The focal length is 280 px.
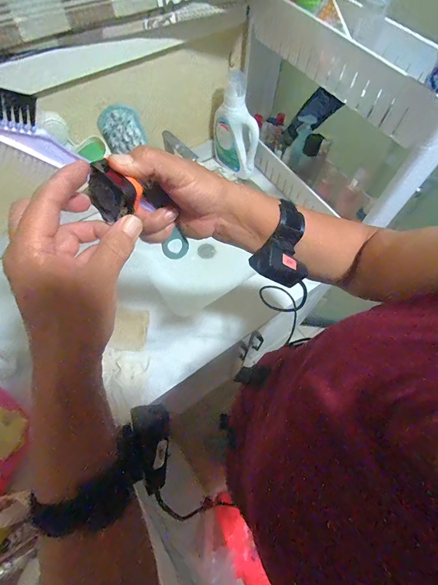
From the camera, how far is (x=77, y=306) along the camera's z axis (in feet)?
0.627

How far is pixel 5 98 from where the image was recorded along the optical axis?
0.633 ft

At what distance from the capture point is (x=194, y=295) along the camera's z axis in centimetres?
82.6

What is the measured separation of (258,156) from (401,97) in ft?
1.393

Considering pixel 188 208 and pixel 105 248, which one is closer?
pixel 105 248

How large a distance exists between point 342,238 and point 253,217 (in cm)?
13.1

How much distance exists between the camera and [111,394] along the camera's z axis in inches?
22.22

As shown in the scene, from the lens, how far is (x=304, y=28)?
539 millimetres

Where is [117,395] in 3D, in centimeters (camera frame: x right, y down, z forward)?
(-20.6, 21.1, 56.4)

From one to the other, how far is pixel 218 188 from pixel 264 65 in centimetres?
67.0

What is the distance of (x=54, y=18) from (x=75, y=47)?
0.163 ft

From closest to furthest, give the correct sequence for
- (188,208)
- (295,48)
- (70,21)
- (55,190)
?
1. (55,190)
2. (188,208)
3. (70,21)
4. (295,48)

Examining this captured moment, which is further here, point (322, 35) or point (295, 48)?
point (295, 48)

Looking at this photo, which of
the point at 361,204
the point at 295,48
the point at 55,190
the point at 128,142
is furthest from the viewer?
the point at 361,204

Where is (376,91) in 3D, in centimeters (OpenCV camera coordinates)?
(28.1, -36.0, 49.5)

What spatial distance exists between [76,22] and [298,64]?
43.1cm

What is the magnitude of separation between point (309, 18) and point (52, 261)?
2.175ft

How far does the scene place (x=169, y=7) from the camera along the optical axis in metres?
0.512

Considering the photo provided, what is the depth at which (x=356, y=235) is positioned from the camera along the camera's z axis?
346mm

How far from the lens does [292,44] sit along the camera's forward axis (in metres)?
0.576

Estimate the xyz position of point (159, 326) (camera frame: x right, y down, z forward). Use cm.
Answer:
(-14.3, 8.1, 66.3)

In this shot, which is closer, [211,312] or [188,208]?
[188,208]

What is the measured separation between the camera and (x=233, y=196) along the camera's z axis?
27.5 centimetres
